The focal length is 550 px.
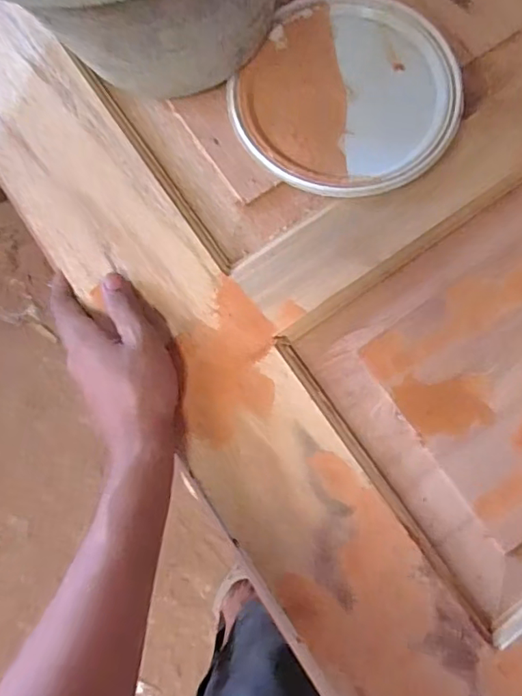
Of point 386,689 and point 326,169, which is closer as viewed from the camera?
point 386,689

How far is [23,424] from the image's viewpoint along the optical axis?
4.617 ft

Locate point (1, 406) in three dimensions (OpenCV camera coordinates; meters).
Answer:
(-0.656, 0.147, 1.394)

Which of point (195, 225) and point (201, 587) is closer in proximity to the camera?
point (195, 225)

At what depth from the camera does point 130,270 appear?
400 millimetres

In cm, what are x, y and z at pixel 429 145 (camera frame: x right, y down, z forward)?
(12.8, -15.4, 41.4)

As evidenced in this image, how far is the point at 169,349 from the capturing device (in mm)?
383

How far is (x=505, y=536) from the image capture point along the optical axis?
1.219ft

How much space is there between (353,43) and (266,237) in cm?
17.7

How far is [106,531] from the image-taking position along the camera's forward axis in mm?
312

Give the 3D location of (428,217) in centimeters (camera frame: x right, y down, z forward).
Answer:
(12.6, -9.9, 41.0)

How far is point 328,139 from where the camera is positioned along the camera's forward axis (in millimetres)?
420

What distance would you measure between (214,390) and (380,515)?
14.0 cm

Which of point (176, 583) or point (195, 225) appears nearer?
point (195, 225)

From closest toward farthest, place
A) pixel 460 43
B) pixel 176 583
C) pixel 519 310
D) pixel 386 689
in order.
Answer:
pixel 386 689, pixel 519 310, pixel 460 43, pixel 176 583

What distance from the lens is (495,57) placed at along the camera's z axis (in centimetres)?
44.1

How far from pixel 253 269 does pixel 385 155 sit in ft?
0.44

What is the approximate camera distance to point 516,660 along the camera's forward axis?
0.35m

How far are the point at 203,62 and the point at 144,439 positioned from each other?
0.873 feet

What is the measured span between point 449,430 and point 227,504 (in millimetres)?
163

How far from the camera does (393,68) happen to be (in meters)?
0.43

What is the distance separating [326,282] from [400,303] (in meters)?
0.06

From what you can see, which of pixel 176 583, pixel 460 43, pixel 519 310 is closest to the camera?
pixel 519 310
